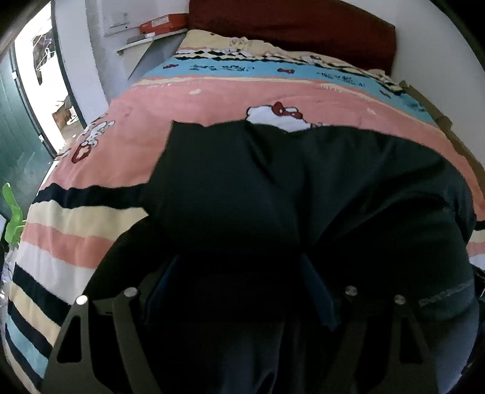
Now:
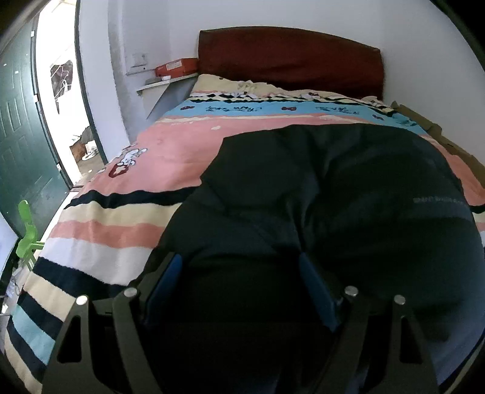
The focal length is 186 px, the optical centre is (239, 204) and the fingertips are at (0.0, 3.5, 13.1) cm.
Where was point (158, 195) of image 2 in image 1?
[112, 194]
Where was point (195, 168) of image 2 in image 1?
[152, 156]
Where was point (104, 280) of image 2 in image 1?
[67, 301]
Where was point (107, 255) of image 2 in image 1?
[64, 276]
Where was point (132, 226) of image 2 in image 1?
[84, 238]
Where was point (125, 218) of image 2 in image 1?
[78, 226]
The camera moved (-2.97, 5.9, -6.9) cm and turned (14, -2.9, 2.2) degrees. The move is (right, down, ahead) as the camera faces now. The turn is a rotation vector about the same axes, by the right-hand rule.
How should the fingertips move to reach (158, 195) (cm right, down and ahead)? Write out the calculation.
In image 1: (112, 194)
Lens distortion: significant, but it mostly cancels in the depth
Corrected for the turn = (112, 194) rotated by (-14, 2.9, -2.2) degrees = (124, 244)
Parallax in y = 244 - 195 = 49 px
Pixels from centre = 244 - 204 = 40 px
Depth = (focal length · move down - pixels from centre · move ahead) / parallax = (186 · 5.9 - 40 · (-6.9)) / 49 = (1097.4 - (-276)) / 49 = 1373.4 / 49 = 28.0 cm
Right of the camera ≈ -13.1 cm
Down from the camera ≈ -1.4 cm
Offset = (right, down, depth) - fingertips = (-13.1, -1.4, 28.0) - (0.0, 3.5, 13.1) = (-13.1, -4.9, 14.9) cm
Between the fingers? no
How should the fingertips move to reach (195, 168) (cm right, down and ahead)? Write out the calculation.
In image 1: (152, 156)
Lens distortion: too large to triangulate
Estimated depth ≈ 34.2 cm
Right of the camera ≈ -8.5 cm
Down from the camera ≈ -6.7 cm
Offset = (right, down, depth) - fingertips = (-8.5, -6.7, 34.2) - (0.0, 3.5, 13.1) = (-8.5, -10.2, 21.1) cm
Between the fingers? no
